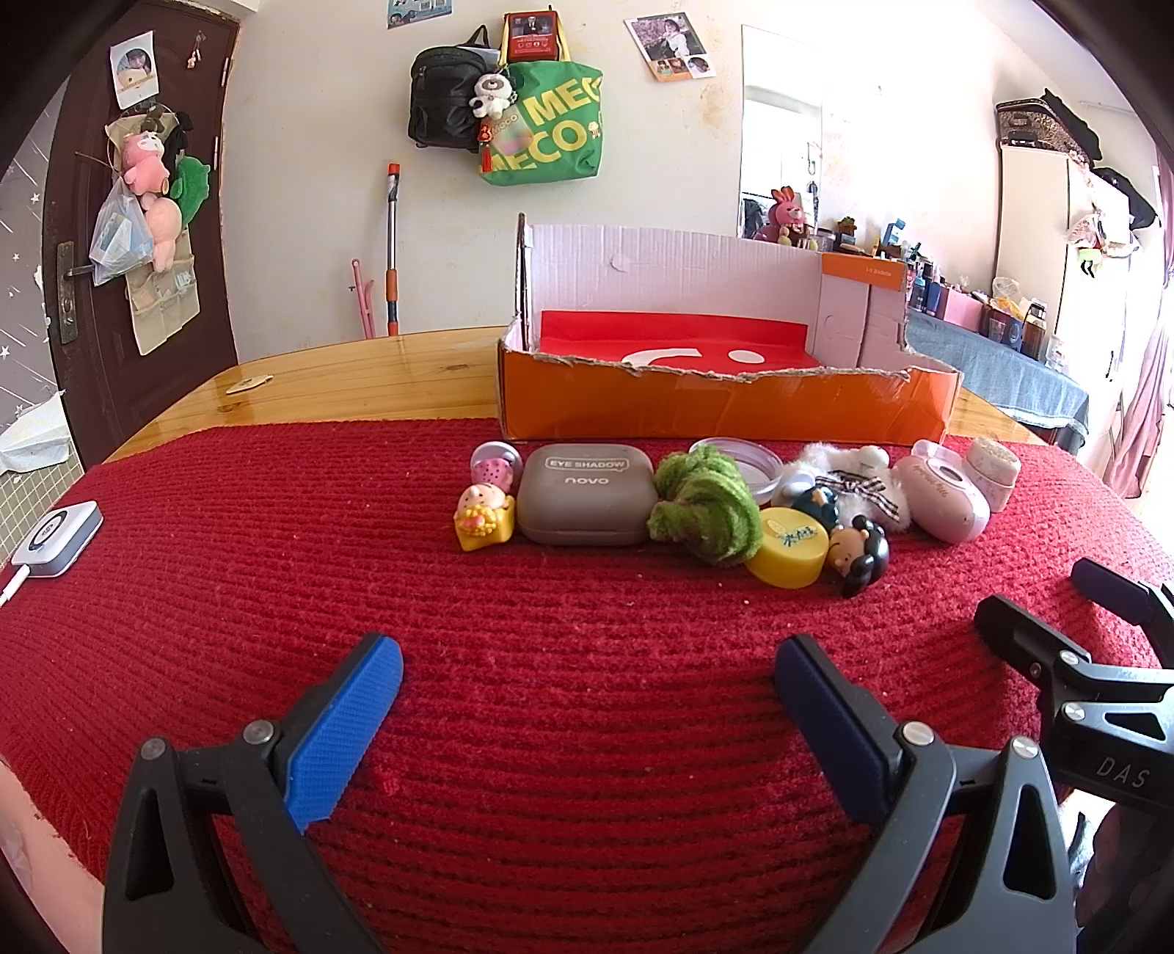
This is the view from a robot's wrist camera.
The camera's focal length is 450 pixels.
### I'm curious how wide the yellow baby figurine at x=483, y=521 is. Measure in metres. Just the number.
0.021

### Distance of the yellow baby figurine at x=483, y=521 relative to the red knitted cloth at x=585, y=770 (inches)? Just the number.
3.4

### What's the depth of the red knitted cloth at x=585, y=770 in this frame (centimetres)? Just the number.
8.9

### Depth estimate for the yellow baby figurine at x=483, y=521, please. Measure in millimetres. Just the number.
147

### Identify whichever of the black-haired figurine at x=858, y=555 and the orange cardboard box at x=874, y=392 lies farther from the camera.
orange cardboard box

